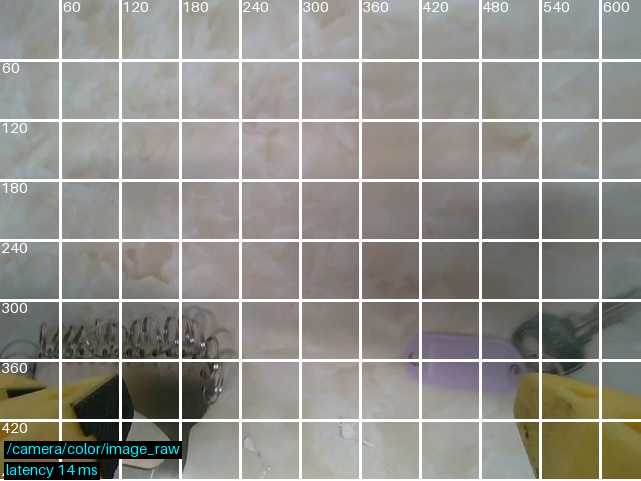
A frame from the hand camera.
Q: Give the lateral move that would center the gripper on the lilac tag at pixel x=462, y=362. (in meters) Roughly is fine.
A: It comes to 0.06 metres right.
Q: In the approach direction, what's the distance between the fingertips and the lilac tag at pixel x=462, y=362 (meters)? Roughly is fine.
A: Looks like 0.06 metres.
